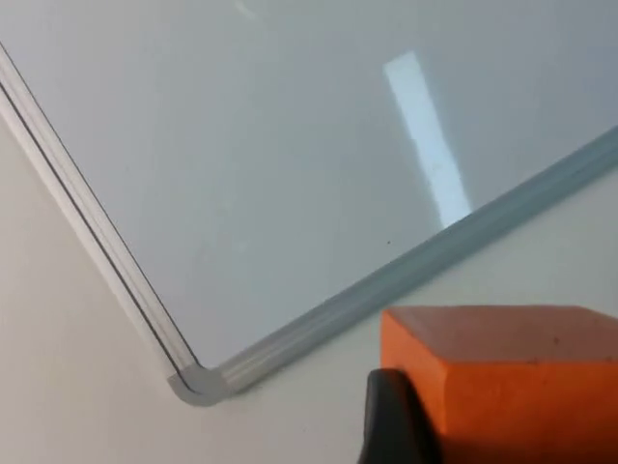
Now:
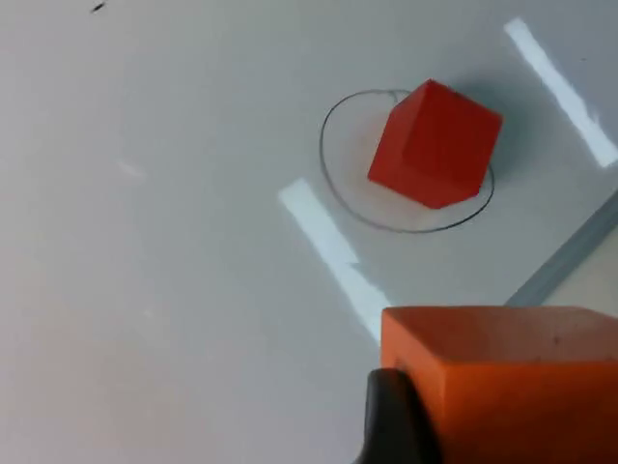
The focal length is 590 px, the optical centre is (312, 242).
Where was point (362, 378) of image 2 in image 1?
[515, 126]
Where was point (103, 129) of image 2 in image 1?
out of view
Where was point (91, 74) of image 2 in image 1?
out of view
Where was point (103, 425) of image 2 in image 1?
[249, 109]
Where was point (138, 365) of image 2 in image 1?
[290, 58]
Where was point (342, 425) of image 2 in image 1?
[484, 169]
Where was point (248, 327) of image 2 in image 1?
[405, 44]
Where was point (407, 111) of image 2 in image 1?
out of view
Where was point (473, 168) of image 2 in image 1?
out of view
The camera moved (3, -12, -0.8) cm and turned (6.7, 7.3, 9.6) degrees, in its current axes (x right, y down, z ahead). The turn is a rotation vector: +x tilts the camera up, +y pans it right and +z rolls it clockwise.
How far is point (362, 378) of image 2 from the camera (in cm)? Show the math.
Same point in image 1: (515, 126)
Lens distortion: small
Corrected for the turn = (515, 126) rotated by (-6.7, -7.3, -9.6) degrees = (416, 174)
Parallax in y = 174 - 378 = -204 px
Pixels from centre = 174 - 242 = -68 px
Depth = (focal length * move down - pixels from centre * move ahead) / parallax = (590 * (-12) - (-68) * (-0.8)) / (-204) = (-7080 - 54.4) / (-204) = -7134.4 / (-204) = 35.0 cm
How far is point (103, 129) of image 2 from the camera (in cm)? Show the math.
Same point in image 1: out of view, so can't triangulate
Depth by eye ≈ 33.6 cm
